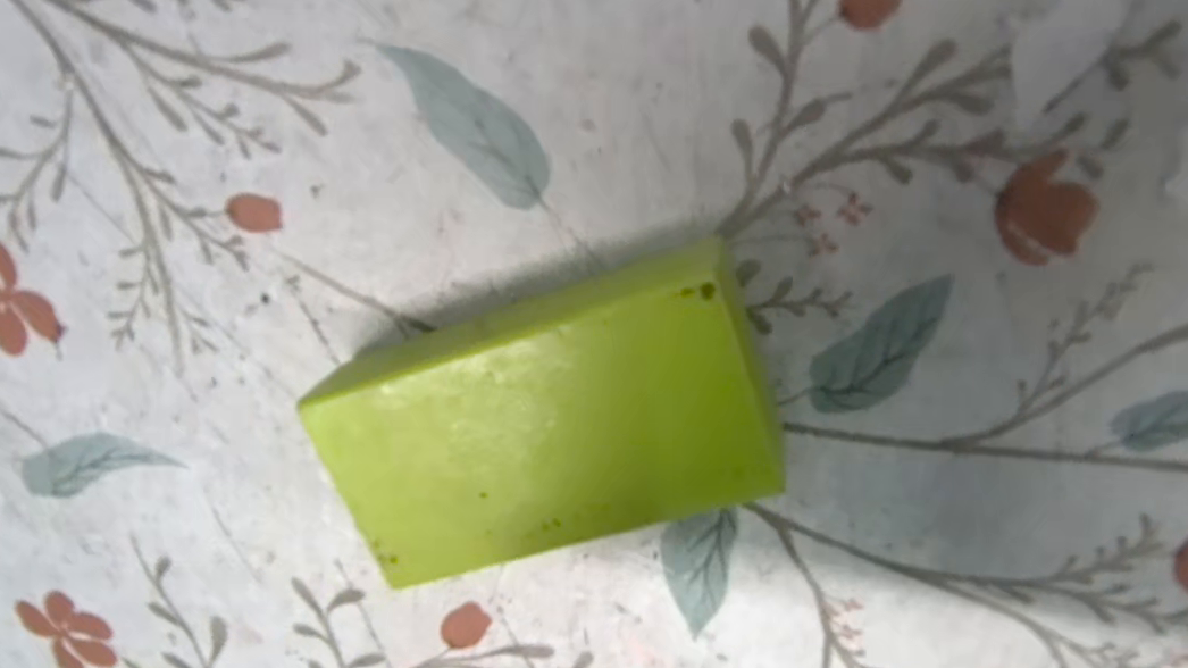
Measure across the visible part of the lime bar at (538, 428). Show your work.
Physical span ≈ 6.0 cm
Edge pixels: (338, 492), (760, 359)
Apparent span = √((760 - 338)² + (492 - 359)²) = 442 px
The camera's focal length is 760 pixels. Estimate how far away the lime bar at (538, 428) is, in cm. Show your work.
Distance from the camera = focal length · physical span / apparent span = 760 · 6.0 / 442 = 10.3 cm
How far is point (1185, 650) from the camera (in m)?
0.117
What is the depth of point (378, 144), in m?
0.103
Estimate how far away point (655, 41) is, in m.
0.094
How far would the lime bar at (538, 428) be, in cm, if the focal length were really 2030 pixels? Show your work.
Distance from the camera = focal length · physical span / apparent span = 2030 · 6.0 / 442 = 27.6 cm
